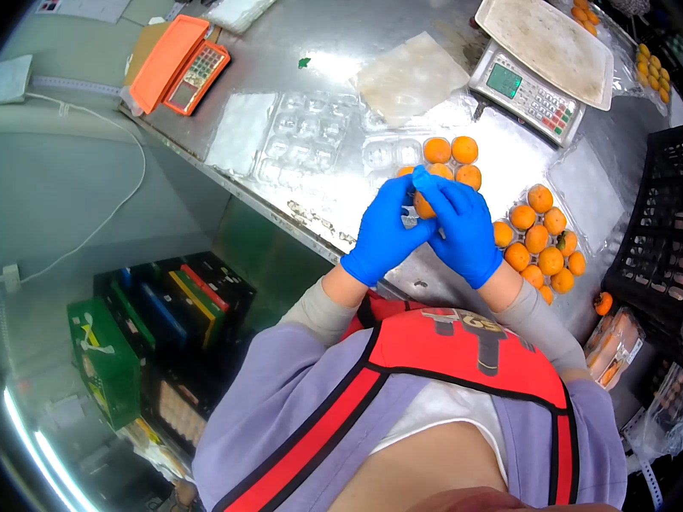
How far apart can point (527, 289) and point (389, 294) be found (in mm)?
256

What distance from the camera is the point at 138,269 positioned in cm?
103.2

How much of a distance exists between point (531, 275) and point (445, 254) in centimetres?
22.2

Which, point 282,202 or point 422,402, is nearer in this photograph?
point 422,402

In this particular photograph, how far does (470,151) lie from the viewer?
391 mm

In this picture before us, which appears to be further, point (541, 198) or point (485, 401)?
point (541, 198)

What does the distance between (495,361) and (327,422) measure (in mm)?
168

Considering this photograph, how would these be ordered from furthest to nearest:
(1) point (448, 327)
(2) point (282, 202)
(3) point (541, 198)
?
(2) point (282, 202)
(3) point (541, 198)
(1) point (448, 327)

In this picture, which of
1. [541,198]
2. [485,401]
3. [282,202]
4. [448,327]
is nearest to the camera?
[485,401]

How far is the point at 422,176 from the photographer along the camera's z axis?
28.4 centimetres

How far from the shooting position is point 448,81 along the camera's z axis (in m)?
0.385

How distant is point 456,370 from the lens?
20.5cm

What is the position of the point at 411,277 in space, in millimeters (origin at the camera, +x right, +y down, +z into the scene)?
(134, 42, 493)

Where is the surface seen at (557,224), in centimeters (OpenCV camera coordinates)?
(39.1, -5.6, 35.5)

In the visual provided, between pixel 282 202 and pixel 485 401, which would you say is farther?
pixel 282 202

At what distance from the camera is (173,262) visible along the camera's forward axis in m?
1.251

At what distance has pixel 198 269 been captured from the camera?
4.352 feet

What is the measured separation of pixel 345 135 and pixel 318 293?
312mm

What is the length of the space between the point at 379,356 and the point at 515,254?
0.335 m

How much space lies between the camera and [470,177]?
1.294 feet

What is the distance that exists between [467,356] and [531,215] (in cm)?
32.2

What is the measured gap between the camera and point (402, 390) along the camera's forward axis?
7.76 inches

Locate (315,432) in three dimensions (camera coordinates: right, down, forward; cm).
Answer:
(-2.0, 13.3, 16.5)
